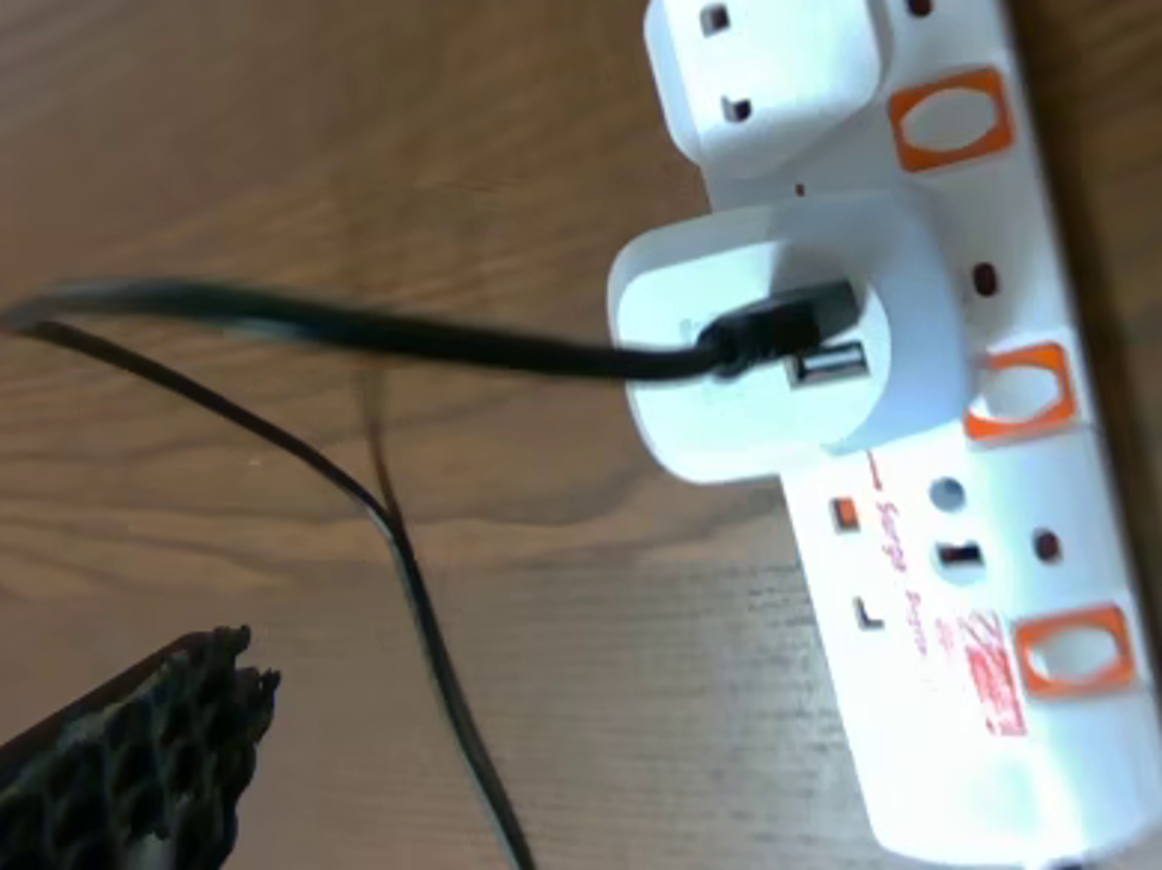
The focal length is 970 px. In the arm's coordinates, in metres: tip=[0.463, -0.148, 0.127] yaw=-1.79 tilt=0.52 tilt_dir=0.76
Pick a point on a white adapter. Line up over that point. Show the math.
White adapter: pixel (829, 34)
Where the gripper would land: (928, 432)
Error right in the image ≈ -0.020 m
Error up in the image ≈ 0.076 m
Image right, in the arm's axes = (cos(yaw), sin(yaw)) = (cos(-1.79), sin(-1.79)) = (-0.217, -0.976)
Image up, in the arm's axes = (-sin(yaw), cos(yaw)) = (0.976, -0.217)
Move = error right × image right + error up × image up = -0.020 × (-0.217, -0.976) + 0.076 × (0.976, -0.217) = (0.079, 0.003) m
Target = tip + move = (0.463, -0.148) + (0.079, 0.003) = (0.542, -0.145) m
Length of the move = √(0.079² + 0.003²) = 0.079 m
Lined up before moving (within 0.02 m)? 0.079 ≥ 0.02, so no
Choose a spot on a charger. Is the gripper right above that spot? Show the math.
Charger: pixel (743, 424)
Where the gripper would land: (928, 432)
Error right in the image ≈ -0.028 m
Error up in the image ≈ 0.005 m
Image right, in the arm's axes = (cos(yaw), sin(yaw)) = (cos(-1.79), sin(-1.79)) = (-0.217, -0.976)
Image up, in the arm's axes = (-sin(yaw), cos(yaw)) = (0.976, -0.217)
Move = error right × image right + error up × image up = -0.028 × (-0.217, -0.976) + 0.005 × (0.976, -0.217) = (0.011, 0.026) m
Target = tip + move = (0.463, -0.148) + (0.011, 0.026) = (0.474, -0.122) m
Length of the move = √(0.011² + 0.026²) = 0.028 m
Lined up (within 0.02 m)? 0.028 ≥ 0.02, so no
